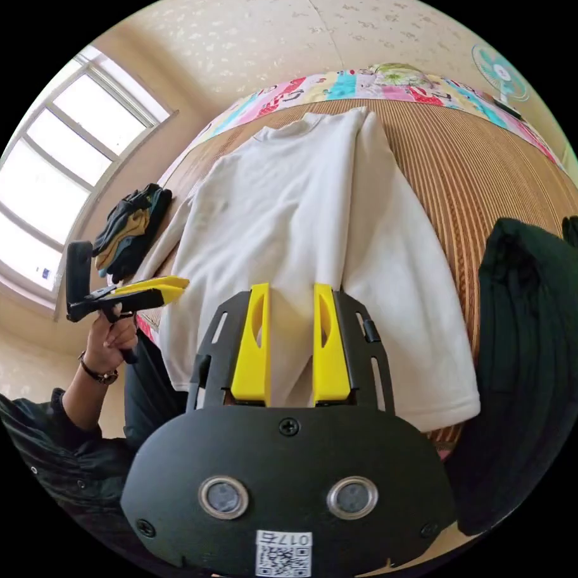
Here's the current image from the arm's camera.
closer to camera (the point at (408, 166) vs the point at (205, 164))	point at (408, 166)
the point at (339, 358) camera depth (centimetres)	7.2
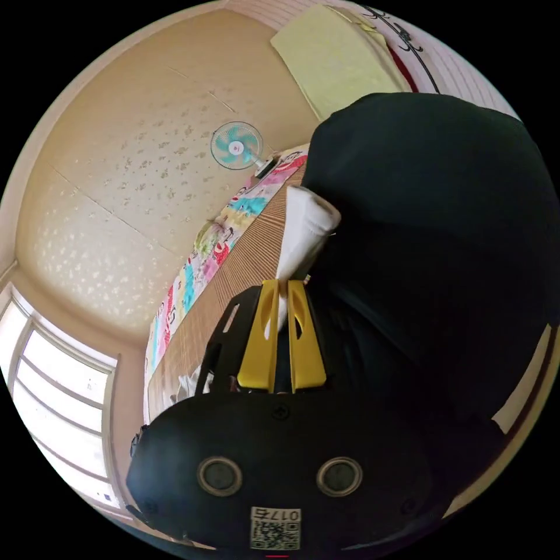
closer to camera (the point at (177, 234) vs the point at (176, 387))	point at (176, 387)
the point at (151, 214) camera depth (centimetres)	100.5
